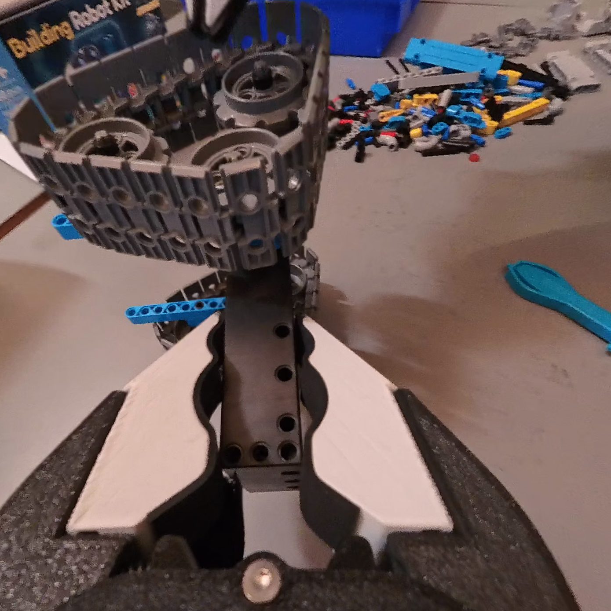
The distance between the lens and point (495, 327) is 0.239 meters.
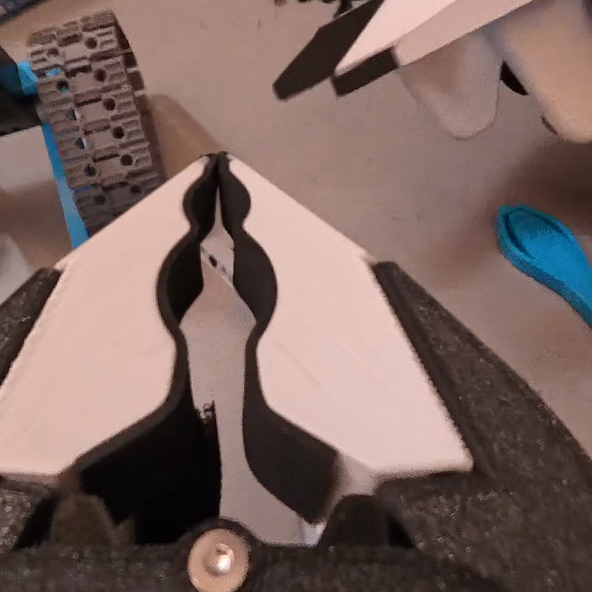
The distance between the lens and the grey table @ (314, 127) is 0.281 meters.
